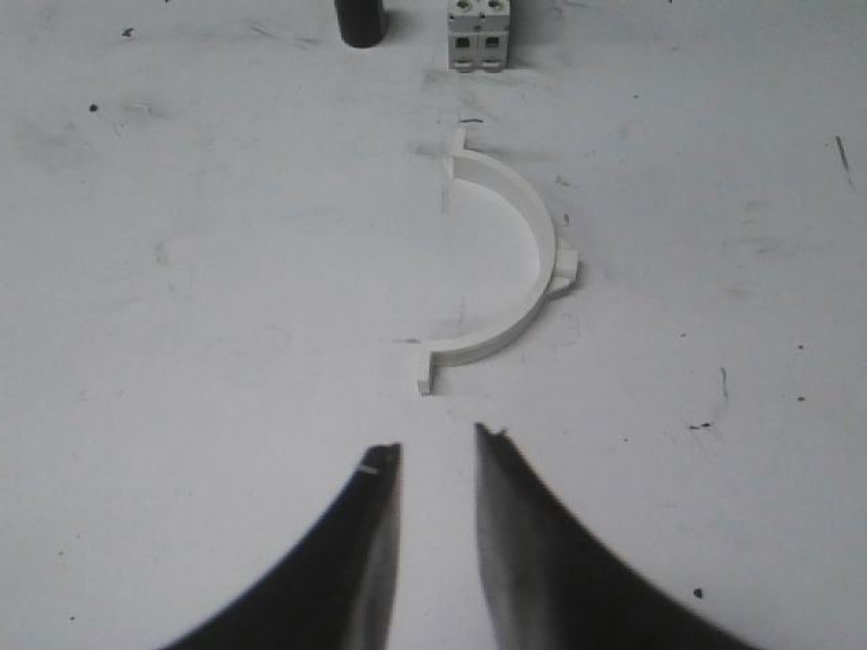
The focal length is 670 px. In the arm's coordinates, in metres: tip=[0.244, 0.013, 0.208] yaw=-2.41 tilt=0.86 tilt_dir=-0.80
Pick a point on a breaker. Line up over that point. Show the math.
Breaker: at (480, 23)
Going straight down, the gripper lands at: (470, 600)
Gap right in the image ≈ 0.019 m
Gap up in the image ≈ 0.301 m
Image right, in the arm's axes = (cos(yaw), sin(yaw)) = (cos(-2.41), sin(-2.41)) = (-0.744, -0.668)
Image up, in the arm's axes = (-sin(yaw), cos(yaw)) = (0.668, -0.744)
Move = gap right × image right + gap up × image up = 0.019 × (-0.744, -0.668) + 0.301 × (0.668, -0.744) = (0.187, -0.237) m
Target = tip + move = (0.244, 0.013) + (0.187, -0.237) = (0.431, -0.224) m
Length of the move = √(0.187² + (-0.237)²) = 0.302 m
Lined up to begin with (within 0.02 m)? 0.302 ≥ 0.02, so no
